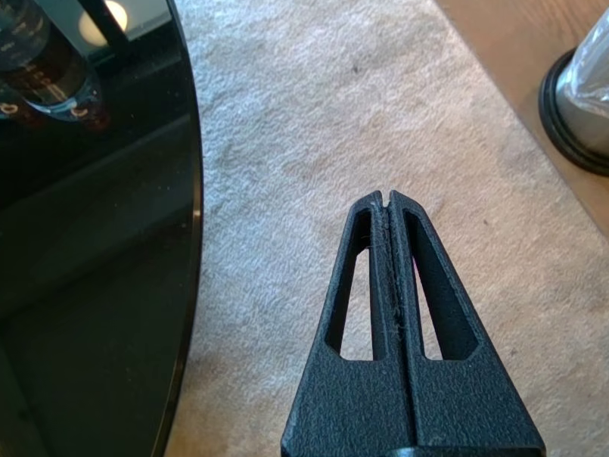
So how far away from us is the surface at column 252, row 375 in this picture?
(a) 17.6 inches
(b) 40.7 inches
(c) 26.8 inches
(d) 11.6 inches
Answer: c
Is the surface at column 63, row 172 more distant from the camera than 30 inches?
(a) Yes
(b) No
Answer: b
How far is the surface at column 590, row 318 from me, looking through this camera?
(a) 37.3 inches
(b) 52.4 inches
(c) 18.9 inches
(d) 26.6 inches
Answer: d
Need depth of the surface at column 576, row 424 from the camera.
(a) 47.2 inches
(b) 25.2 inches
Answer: b
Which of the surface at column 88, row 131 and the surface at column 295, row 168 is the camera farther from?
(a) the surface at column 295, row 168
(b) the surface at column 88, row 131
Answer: a
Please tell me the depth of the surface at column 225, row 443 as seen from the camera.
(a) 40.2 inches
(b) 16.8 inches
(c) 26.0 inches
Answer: c
